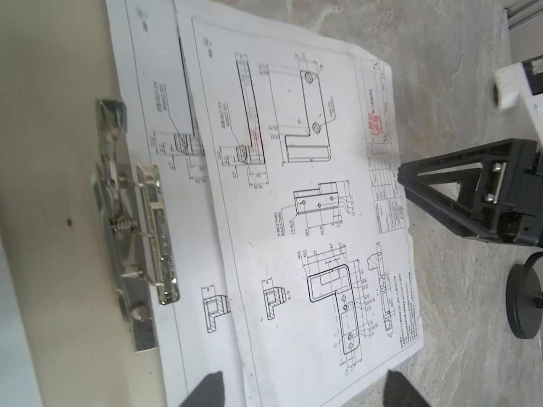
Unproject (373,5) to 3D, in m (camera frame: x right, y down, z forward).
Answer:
(0.111, -0.197, 0.303)

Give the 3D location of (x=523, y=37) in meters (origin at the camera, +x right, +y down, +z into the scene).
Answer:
(0.522, -0.319, 0.542)

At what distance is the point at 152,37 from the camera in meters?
0.19

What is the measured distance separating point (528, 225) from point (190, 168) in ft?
0.79

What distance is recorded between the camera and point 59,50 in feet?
0.54

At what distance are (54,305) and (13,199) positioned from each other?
51 millimetres

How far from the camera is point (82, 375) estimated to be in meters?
0.15

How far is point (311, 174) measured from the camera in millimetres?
234

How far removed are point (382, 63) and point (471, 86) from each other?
218 millimetres

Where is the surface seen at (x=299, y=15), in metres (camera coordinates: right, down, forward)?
(0.026, -0.148, 0.250)

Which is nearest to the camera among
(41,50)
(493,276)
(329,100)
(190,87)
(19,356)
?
(19,356)

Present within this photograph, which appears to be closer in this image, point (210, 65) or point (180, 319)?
point (180, 319)

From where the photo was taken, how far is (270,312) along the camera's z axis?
0.660ft

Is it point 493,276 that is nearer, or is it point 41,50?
point 41,50

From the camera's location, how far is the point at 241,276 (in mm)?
194

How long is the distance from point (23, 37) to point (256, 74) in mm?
126

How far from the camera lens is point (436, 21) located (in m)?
0.37

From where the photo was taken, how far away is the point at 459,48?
397 millimetres

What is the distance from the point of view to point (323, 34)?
26.1 centimetres

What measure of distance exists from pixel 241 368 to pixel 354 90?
0.24 m

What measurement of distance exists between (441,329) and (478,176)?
185 millimetres

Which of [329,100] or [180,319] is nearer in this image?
[180,319]

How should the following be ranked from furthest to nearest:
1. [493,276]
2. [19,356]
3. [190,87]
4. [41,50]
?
[493,276], [190,87], [41,50], [19,356]
